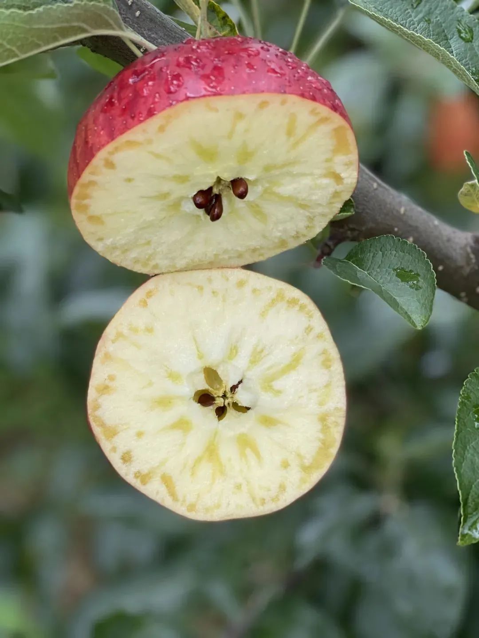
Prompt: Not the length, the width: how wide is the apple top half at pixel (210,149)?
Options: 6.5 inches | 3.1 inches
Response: 3.1 inches

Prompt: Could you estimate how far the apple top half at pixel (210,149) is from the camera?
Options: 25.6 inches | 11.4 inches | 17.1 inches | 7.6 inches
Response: 11.4 inches

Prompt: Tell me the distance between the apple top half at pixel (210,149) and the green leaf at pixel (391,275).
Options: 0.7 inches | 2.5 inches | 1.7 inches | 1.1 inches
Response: 2.5 inches

